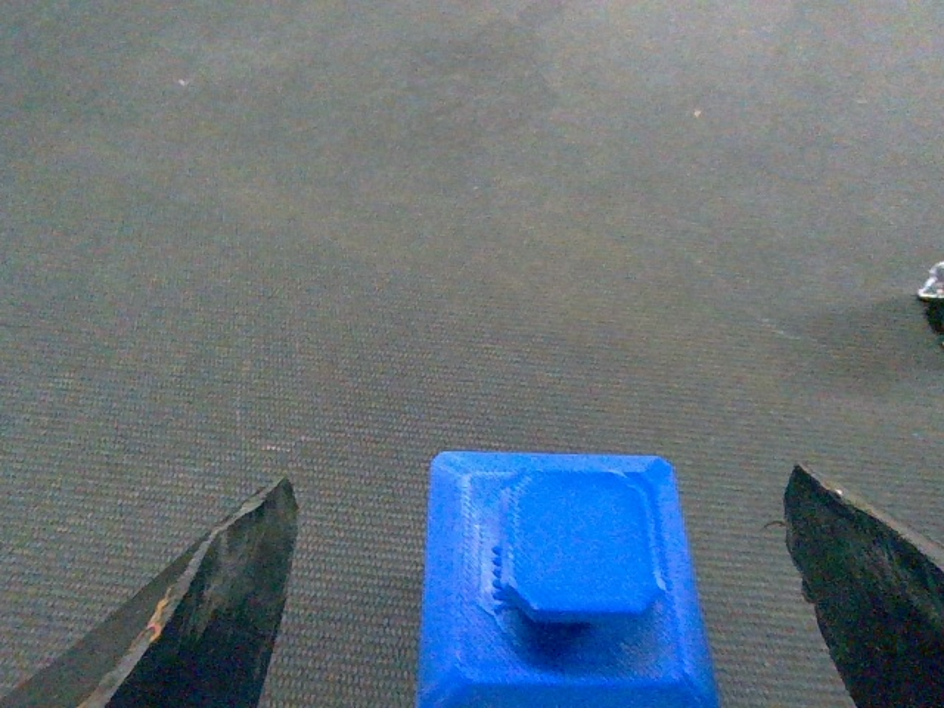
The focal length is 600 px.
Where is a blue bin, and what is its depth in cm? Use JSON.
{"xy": [562, 593], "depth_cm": 7.6}
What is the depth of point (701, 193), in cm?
29.0
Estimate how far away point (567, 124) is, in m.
0.326
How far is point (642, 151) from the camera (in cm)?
31.3
